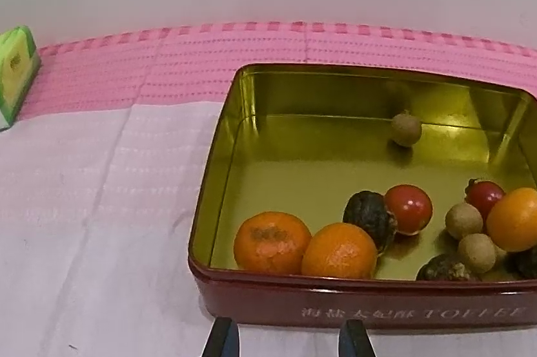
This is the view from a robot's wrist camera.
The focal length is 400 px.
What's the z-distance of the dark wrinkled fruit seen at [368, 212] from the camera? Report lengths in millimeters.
203mm from the camera.
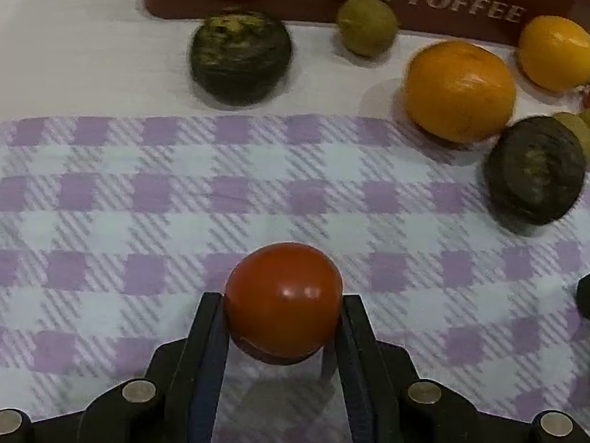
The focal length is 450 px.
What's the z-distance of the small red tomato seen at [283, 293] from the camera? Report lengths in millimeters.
106mm from the camera.
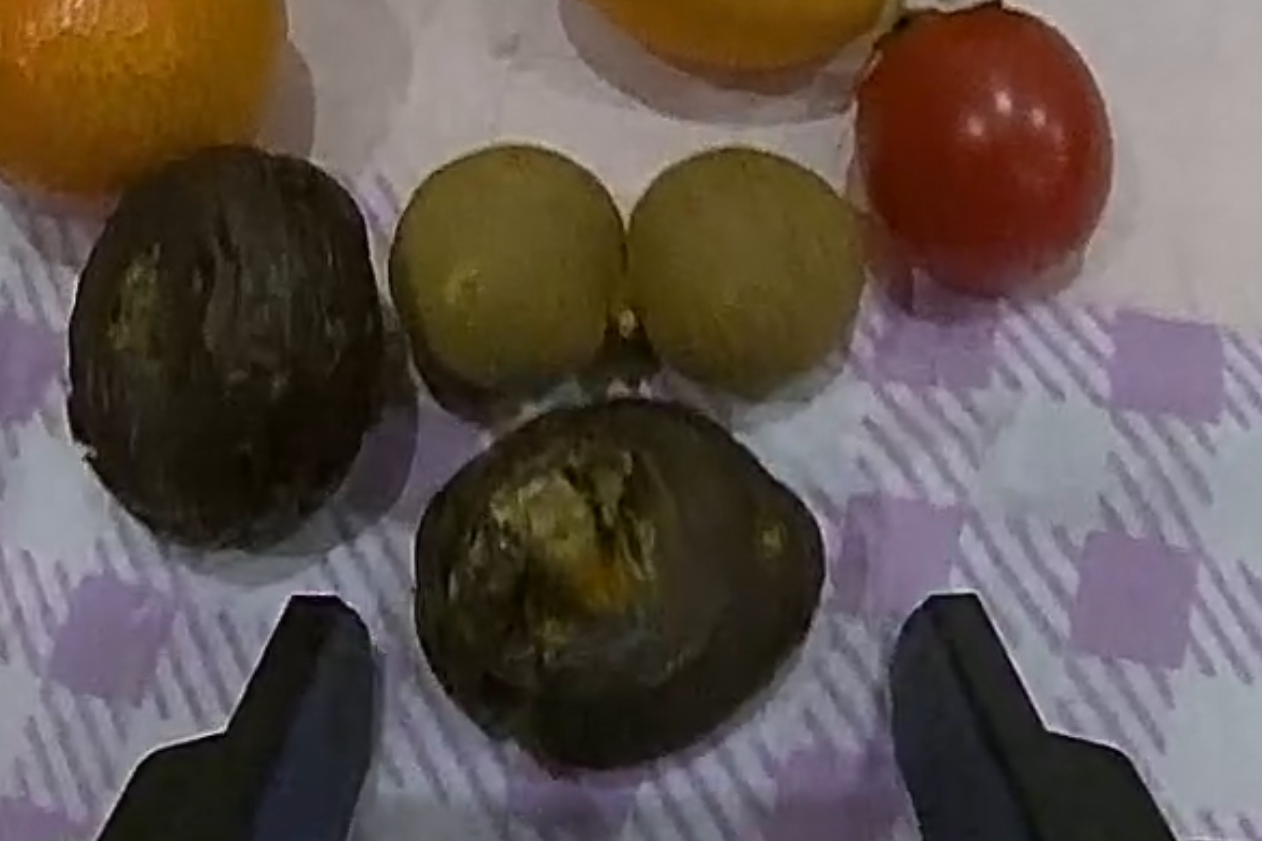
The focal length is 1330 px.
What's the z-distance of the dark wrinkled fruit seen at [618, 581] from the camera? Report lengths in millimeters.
110mm from the camera.
